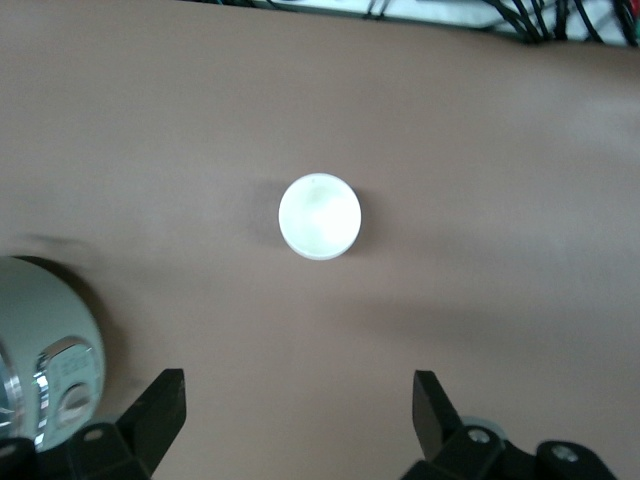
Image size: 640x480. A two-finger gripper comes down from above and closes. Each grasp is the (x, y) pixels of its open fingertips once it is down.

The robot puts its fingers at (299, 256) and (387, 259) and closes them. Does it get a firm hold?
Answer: No

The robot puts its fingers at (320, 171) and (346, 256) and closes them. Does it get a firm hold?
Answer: Yes

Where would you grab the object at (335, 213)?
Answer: [[277, 218], [362, 233]]

